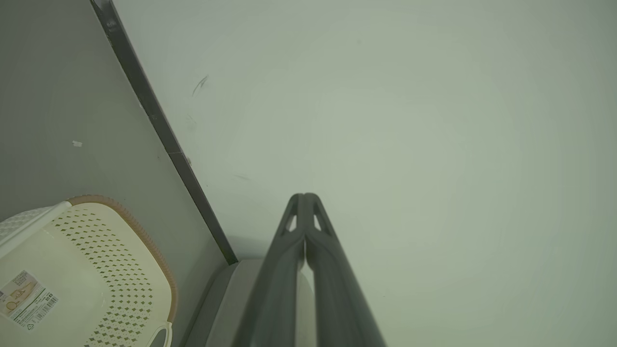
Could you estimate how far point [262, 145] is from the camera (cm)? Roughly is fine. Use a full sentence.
The distance between the lens and point [262, 145] is 59 cm.
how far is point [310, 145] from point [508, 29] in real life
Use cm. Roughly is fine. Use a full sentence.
A straight line from point [508, 29] to point [310, 145] would be 40 cm long.
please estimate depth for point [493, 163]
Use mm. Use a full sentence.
The estimated depth of point [493, 163] from the camera is 488 mm.
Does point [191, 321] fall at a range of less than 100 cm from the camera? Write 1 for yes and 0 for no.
1
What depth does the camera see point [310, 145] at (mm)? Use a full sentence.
The depth of point [310, 145] is 551 mm.
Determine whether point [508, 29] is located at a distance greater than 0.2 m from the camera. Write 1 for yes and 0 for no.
1
